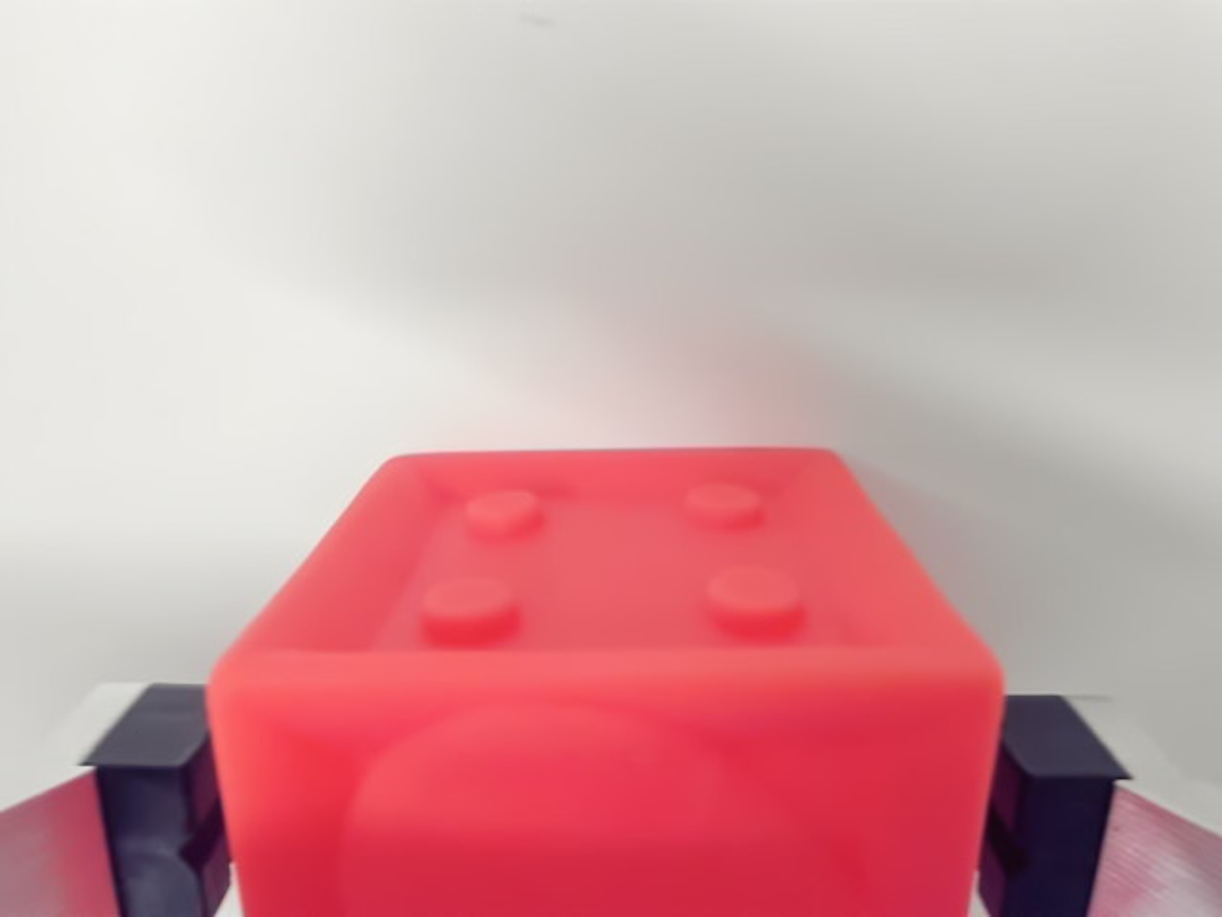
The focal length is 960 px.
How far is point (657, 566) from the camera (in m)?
0.09
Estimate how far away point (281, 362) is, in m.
0.11
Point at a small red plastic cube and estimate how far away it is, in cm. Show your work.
Location: (554, 682)
Endpoints: (212, 682), (999, 682)
Apparent size = 999 - 212 = 787 px
Real size ≈ 5.6 cm
Depth = focal length × real size / apparent size = 960 × 5.6 / 787 = 6.8 cm
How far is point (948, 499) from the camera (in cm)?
11.5
